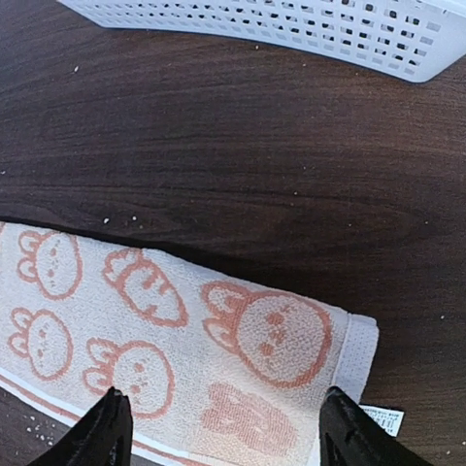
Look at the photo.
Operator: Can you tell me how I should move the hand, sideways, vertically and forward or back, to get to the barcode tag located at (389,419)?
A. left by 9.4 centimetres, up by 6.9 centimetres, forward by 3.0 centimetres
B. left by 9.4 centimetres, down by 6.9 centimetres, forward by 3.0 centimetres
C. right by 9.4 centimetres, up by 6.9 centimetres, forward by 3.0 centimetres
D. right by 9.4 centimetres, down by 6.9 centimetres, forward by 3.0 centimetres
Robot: D.
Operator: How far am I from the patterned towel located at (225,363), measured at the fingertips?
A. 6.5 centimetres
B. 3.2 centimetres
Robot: A.
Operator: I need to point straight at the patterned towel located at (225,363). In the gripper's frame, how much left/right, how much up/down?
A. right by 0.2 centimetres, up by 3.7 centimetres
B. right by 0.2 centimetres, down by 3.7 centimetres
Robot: B.
